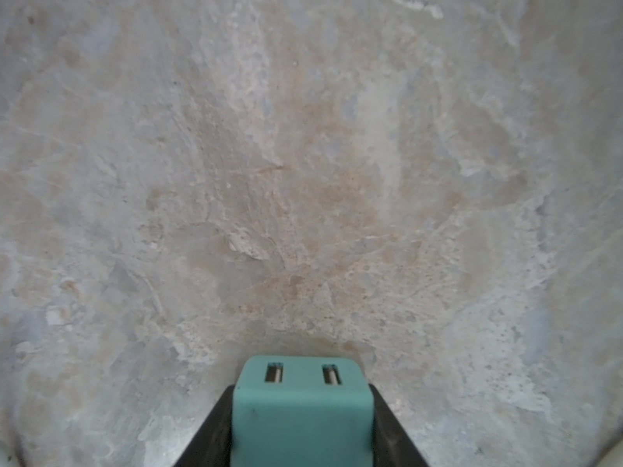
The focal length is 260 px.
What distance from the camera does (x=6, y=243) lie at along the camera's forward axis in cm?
8.6

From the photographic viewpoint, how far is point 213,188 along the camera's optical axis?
0.091 metres

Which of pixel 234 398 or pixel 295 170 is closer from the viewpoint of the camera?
pixel 234 398

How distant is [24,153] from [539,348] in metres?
0.196

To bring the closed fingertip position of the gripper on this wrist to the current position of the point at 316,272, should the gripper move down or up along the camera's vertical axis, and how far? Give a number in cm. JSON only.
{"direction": "up", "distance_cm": 4.3}

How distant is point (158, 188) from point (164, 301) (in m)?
0.038

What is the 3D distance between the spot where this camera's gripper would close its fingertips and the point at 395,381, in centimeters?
3.9

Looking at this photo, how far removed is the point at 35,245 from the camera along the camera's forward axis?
0.087 m

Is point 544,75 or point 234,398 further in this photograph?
point 544,75

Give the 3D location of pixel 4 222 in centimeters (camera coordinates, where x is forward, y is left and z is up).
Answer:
(8.6, 10.9, 0.4)

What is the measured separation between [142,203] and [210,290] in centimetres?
3.7

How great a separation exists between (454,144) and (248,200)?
7.5 centimetres

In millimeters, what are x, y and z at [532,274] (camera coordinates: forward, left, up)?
(100, -80, -14)

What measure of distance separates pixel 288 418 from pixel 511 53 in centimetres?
13.0

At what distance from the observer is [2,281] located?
86mm

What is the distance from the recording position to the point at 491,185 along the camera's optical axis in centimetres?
9.8

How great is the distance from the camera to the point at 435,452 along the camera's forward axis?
9.9 cm

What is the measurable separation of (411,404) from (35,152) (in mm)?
159

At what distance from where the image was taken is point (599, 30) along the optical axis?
0.325 ft

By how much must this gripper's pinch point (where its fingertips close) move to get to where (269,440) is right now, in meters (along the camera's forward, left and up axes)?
(-0.023, 0.004, 0.004)

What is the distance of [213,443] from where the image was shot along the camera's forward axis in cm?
6.1

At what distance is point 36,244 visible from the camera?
0.087 meters

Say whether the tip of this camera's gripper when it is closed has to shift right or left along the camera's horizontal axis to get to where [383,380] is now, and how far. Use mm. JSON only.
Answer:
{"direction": "right", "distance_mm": 34}

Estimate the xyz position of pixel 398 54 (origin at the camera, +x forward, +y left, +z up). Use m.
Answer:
(0.095, -0.029, 0.056)
